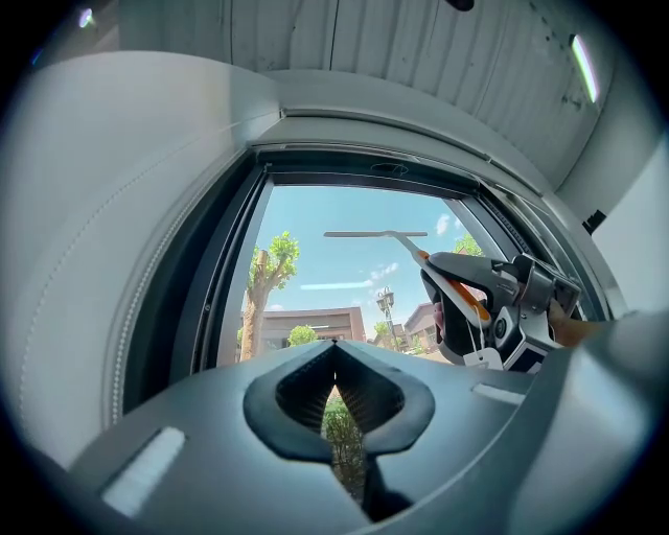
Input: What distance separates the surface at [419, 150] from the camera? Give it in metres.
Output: The surface at [419, 150] sits about 0.35 metres away.
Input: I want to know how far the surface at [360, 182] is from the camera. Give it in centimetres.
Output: 43 centimetres or so.
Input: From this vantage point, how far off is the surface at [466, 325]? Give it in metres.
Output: It's about 0.13 metres away.
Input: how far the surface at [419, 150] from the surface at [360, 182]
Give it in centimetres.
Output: That's roughly 19 centimetres.
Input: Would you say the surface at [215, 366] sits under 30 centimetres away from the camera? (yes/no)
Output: Yes
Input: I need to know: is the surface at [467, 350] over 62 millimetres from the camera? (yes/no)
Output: Yes
